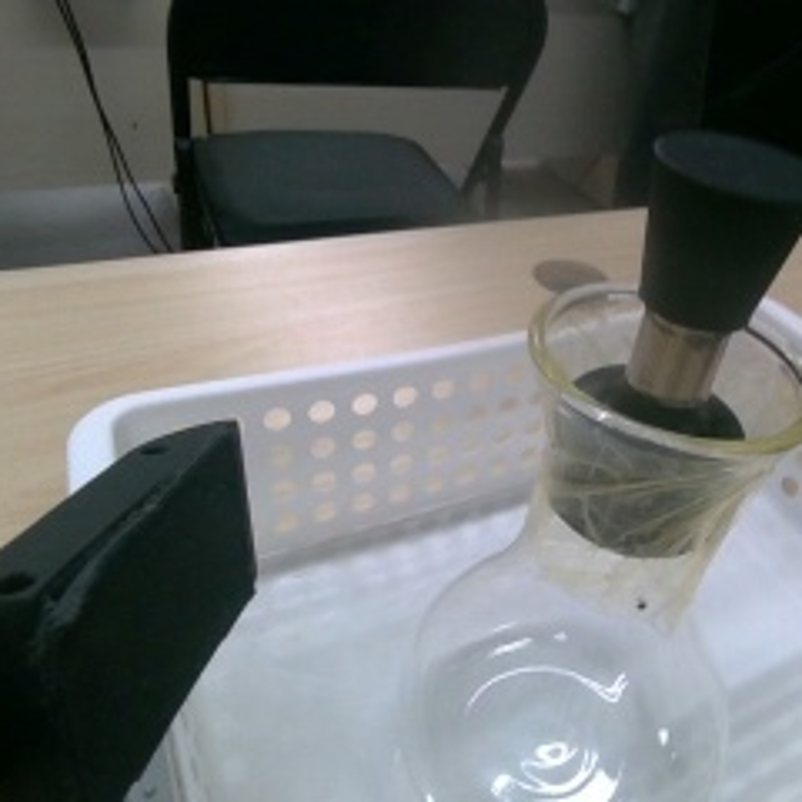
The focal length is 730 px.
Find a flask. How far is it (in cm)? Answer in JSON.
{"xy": [583, 603], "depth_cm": 14.9}
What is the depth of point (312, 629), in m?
0.236
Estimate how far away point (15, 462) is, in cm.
27.8
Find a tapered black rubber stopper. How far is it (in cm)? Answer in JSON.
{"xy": [736, 192], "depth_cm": 10.1}
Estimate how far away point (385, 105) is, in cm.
150.8
